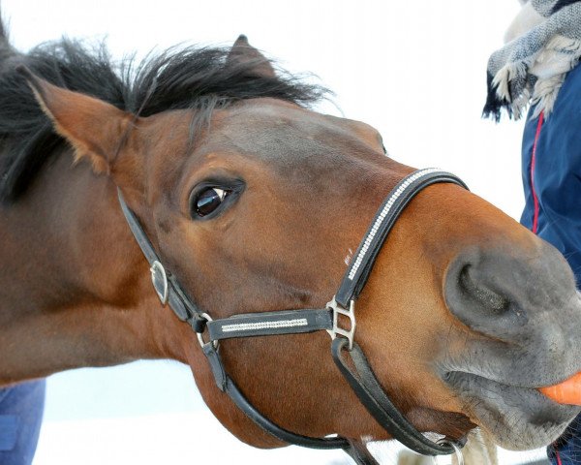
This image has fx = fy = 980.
At full length, the metal buckle at pixel x=336, y=321 measures close to 5.7 cm.
From the lens, the metal ring at pixel x=200, y=334 is about 114.8 cm away.
The actual length of the metal ring at pixel x=200, y=334 is close to 4.2 cm.
The distance between the lens and the metal buckle at pixel x=336, y=321 is 102.2 cm.
